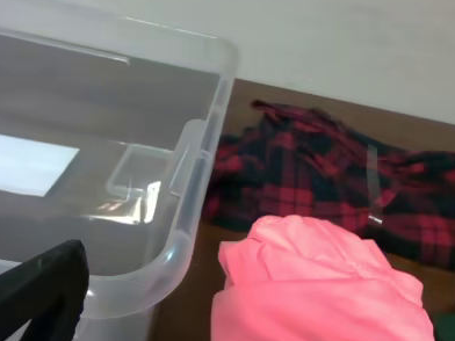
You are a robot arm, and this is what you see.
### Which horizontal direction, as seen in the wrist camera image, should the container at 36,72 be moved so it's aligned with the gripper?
right

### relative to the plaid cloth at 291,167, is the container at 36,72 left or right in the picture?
left

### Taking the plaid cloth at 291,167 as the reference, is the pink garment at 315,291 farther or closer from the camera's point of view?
closer

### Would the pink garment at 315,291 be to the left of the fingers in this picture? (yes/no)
no

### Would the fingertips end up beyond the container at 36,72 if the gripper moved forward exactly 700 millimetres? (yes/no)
yes

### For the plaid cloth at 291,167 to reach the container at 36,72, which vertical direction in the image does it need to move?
up

